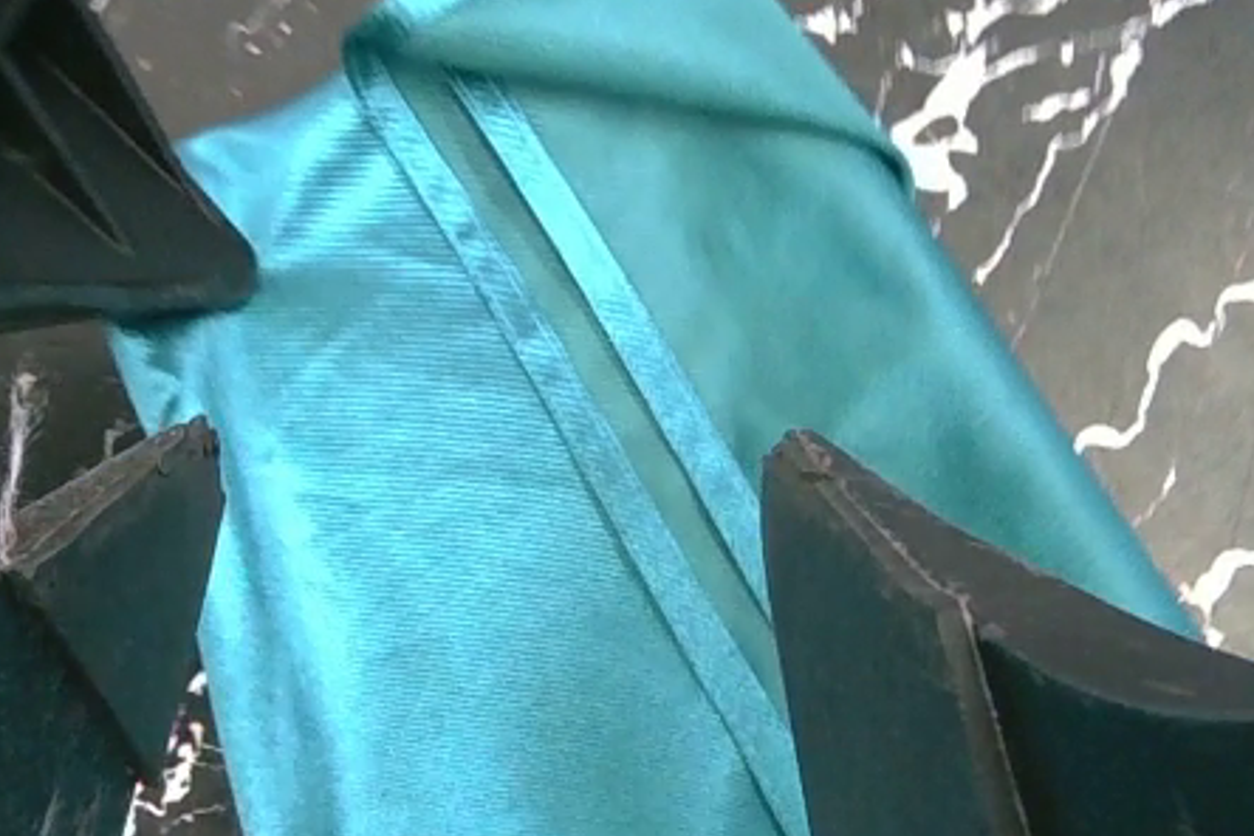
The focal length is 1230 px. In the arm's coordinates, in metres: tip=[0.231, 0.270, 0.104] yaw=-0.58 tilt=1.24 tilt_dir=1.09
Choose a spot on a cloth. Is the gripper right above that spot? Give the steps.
Cloth: pixel (605, 269)
Going straight down, the gripper lands at: (631, 556)
Offset right in the picture ~ -0.003 m
Offset up in the picture ~ 0.056 m
Picture right, in the arm's axes = (cos(yaw), sin(yaw)) = (cos(-0.58), sin(-0.58)) = (0.836, -0.548)
Picture up, in the arm's axes = (-sin(yaw), cos(yaw)) = (0.548, 0.836)
Move = offset right * picture right + offset up * picture up = -0.003 * (0.836, -0.548) + 0.056 * (0.548, 0.836) = (0.028, 0.048) m
New position = tip + move = (0.231, 0.270) + (0.028, 0.048) = (0.259, 0.318) m
Distance to move = sqrt(0.028**2 + 0.048**2) = 0.056 m
Lined up (within 0.02 m)? 0.056 >= 0.02, so no
